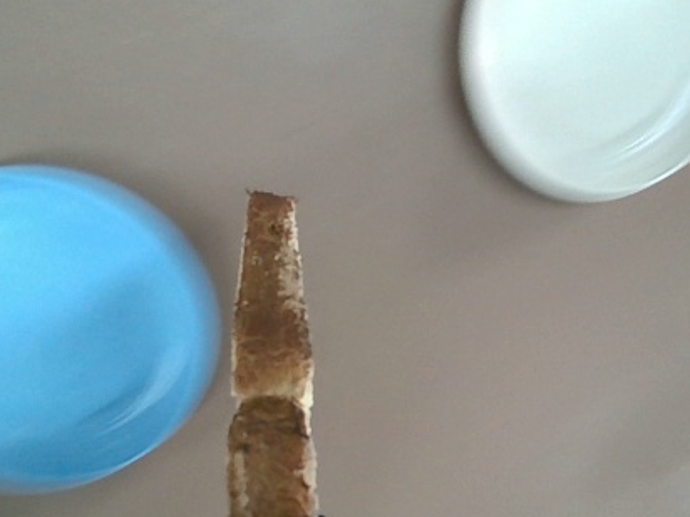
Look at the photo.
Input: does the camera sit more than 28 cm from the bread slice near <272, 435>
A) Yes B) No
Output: B) No
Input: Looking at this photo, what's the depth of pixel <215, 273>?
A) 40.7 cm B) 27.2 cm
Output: A) 40.7 cm
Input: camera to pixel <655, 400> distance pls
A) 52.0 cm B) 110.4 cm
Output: A) 52.0 cm
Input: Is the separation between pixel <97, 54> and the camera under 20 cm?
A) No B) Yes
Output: A) No
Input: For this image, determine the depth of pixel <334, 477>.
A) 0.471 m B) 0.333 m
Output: A) 0.471 m
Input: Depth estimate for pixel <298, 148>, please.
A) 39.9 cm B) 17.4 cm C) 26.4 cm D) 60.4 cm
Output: A) 39.9 cm
